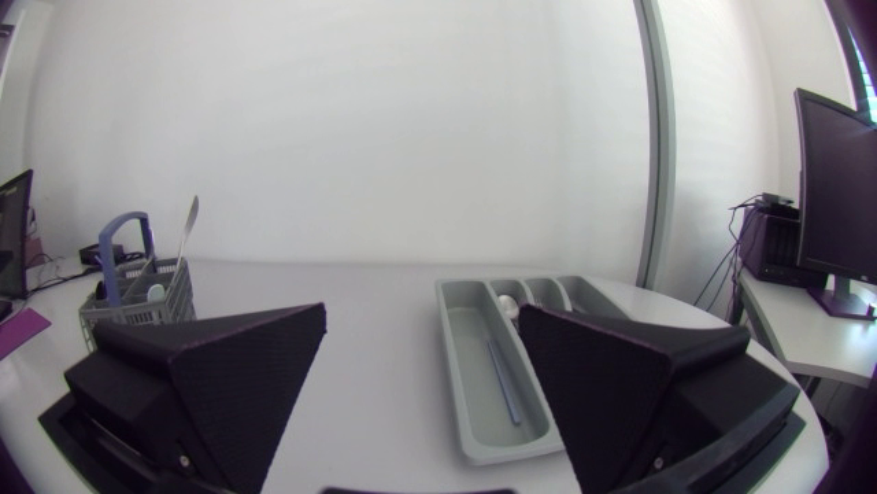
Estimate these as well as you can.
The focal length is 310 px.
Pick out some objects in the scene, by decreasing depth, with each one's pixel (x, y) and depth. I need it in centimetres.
1. spoon: [509, 305], 50.8 cm
2. gray cutlery tray: [503, 413], 28.5 cm

